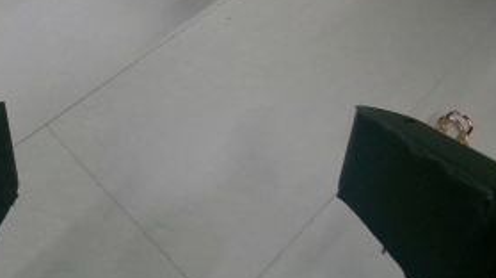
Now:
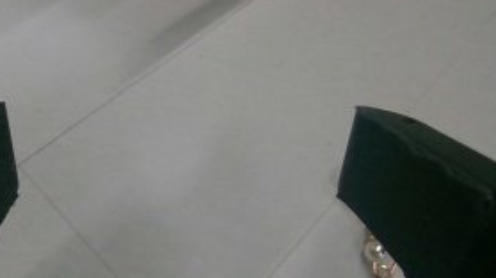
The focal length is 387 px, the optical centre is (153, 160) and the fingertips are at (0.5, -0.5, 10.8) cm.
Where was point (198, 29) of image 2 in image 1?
out of view
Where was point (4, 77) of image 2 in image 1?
[30, 40]
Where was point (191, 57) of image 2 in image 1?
[217, 20]
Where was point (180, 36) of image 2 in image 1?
out of view
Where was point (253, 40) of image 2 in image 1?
[281, 3]
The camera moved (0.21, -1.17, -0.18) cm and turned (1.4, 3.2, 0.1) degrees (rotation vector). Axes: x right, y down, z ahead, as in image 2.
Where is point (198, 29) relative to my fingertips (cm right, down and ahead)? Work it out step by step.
Match in image 1: out of view, so can't triangulate
Depth by eye: about 18.7 cm
Right of the camera = (x - centre x) * depth / focal length = (198 - 153) * 18.7 / 387 = 2.2 cm
Down from the camera = (y - centre y) * depth / focal length = (29 - 160) * 18.7 / 387 = -6.3 cm
From the fingertips = (right, down, depth) - fingertips = (2.2, -6.3, 18.7) - (0.5, -0.5, 10.8) = (1.7, -5.8, 7.9) cm
Would closing now pinch that exact spot? no
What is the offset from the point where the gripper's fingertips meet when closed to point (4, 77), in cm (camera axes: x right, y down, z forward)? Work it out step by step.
Match in image 1: (30, 40)
Lens distortion: small
Corrected for the turn = (30, 40) rotated by (-1.4, -3.2, -0.1) degrees = (7, 48)
Parallax in y = 48 - 77 = -29 px
Pixels from centre = 48 - 160 = -112 px
Depth = (focal length * move down - pixels from centre * move ahead) / parallax = (387 * (-1.17) - (-112) * (-0.18)) / (-29) = (-452.79 - 20.16) / (-29) = -472.95 / (-29) = 16.3 cm
Right of the camera = (x - centre x) * depth / focal length = (4 - 153) * 16.3 / 387 = -6.3 cm
Down from the camera = (y - centre y) * depth / focal length = (77 - 160) * 16.3 / 387 = -3.5 cm
From the fingertips = (right, down, depth) - fingertips = (-6.3, -3.5, 16.3) - (0.5, -0.5, 10.8) = (-6.8, -3.0, 5.5) cm
Would closing now pinch that exact spot? no
